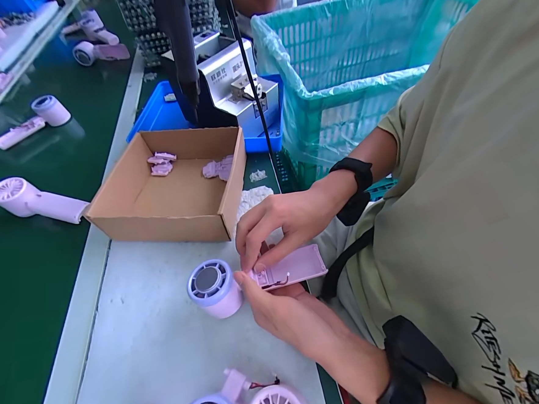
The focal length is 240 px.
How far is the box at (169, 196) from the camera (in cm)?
41.6
